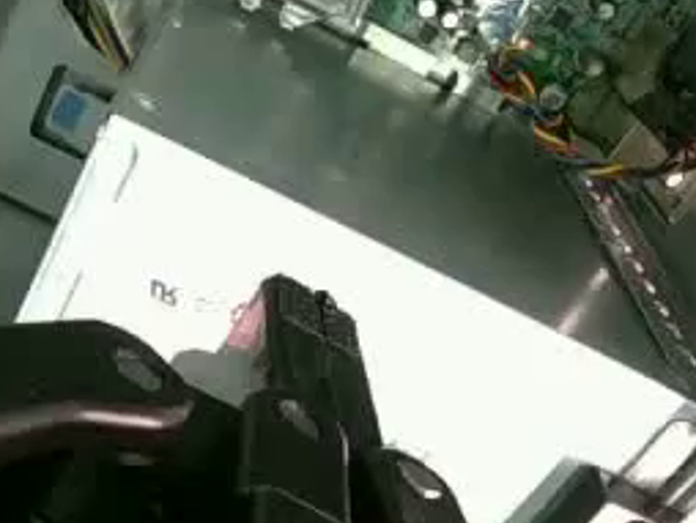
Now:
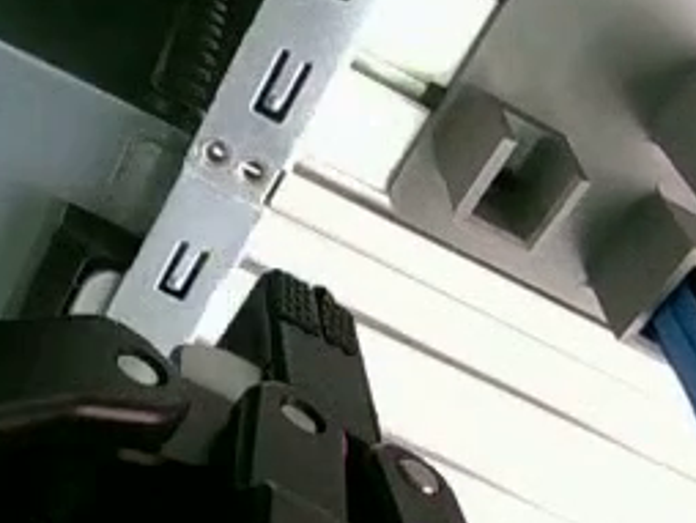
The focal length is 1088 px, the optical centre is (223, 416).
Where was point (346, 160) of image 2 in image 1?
hidden
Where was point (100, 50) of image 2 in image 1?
[616, 326]
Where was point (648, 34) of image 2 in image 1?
out of view
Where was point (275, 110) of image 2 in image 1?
out of view
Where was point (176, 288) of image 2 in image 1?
out of view
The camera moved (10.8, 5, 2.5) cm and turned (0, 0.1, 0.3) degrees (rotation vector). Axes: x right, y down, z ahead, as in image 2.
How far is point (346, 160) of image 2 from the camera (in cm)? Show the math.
In image 1: hidden, so can't triangulate
Depth by eye ≈ 36.1 cm
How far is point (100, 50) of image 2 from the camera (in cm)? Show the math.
In image 1: (616, 326)
Lens distortion: small
With the camera's turn undone = (616, 326) rotated by (0, -0.1, -0.3) degrees = (613, 324)
Shift in x = 613 - 100 = 513 px
Pixels from centre = 613 - 223 = 390 px
Depth = (focal length × move right - pixels from centre × move ahead) / shift = (1088 × 10.8 - 390 × 2.5) / 513 = (11750.4 - 975) / 513 = 10775.4 / 513 = 21.0 cm
